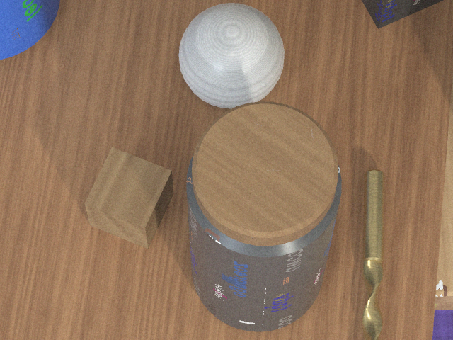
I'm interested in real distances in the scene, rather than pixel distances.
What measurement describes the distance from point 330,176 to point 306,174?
0.01 meters

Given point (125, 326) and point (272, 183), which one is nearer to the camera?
point (272, 183)

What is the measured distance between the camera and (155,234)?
2.562ft

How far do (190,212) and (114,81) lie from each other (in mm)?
178

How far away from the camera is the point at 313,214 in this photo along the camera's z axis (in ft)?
2.06

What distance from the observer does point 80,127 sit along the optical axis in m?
0.80

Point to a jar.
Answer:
(261, 214)

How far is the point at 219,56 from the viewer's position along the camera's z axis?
0.76 meters

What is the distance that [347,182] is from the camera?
79.2cm

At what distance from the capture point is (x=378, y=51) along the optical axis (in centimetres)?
82.1

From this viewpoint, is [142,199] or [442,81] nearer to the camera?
[142,199]

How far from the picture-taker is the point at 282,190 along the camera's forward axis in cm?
63.1

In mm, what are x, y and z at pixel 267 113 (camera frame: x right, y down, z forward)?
(18, -25, 645)

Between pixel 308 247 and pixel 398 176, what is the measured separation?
0.16m

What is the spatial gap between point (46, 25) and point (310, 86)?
15.0 centimetres

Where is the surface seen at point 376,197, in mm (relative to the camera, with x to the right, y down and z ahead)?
(80, 14, 777)

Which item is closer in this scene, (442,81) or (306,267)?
(306,267)

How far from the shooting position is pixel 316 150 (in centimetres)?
63.8
